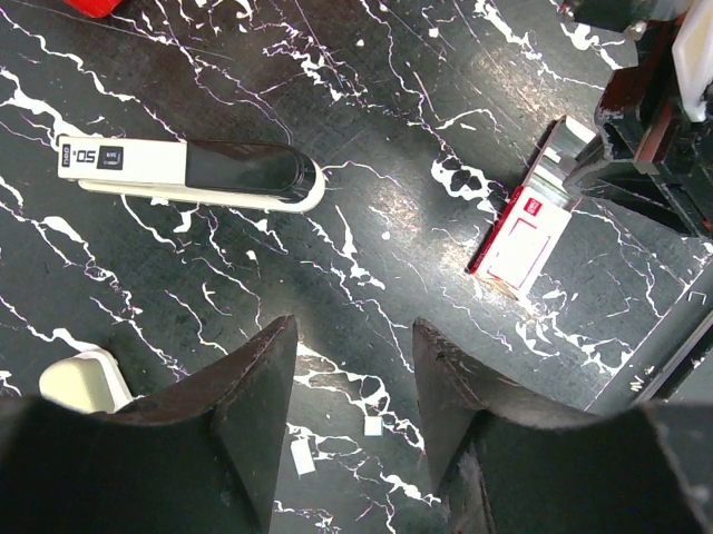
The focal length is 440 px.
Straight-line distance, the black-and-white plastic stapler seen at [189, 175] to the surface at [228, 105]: 74 mm.
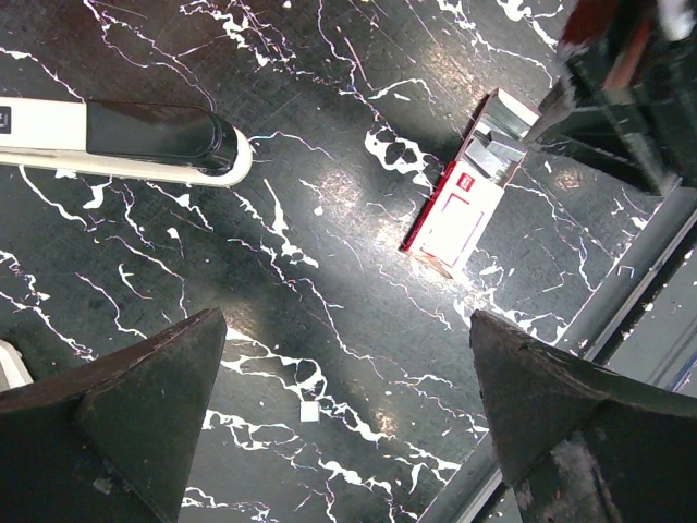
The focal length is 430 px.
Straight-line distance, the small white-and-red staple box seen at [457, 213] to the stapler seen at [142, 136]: 187 mm.
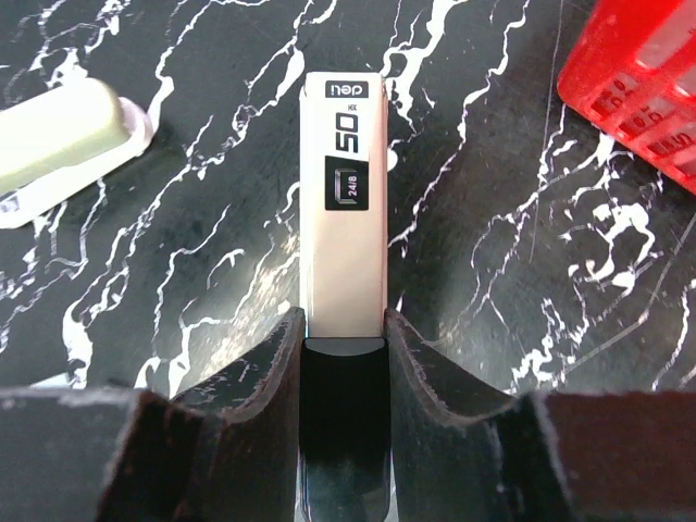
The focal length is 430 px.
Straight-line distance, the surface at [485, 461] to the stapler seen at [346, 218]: 101 mm.
